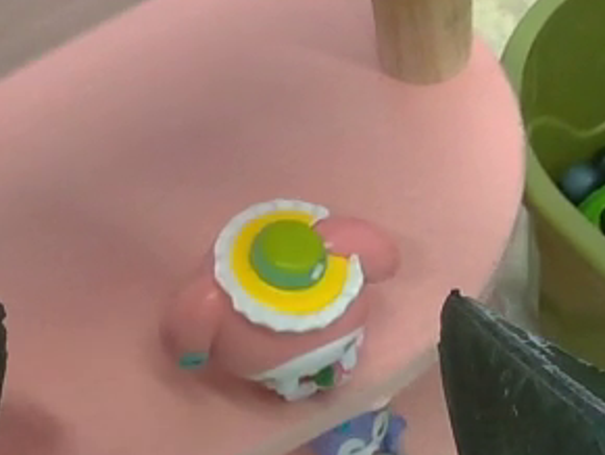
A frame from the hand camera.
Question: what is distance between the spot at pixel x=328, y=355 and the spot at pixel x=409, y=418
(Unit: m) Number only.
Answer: 0.203

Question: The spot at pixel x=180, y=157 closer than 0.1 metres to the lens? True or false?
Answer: False.

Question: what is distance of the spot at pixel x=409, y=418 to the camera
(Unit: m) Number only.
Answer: 0.380

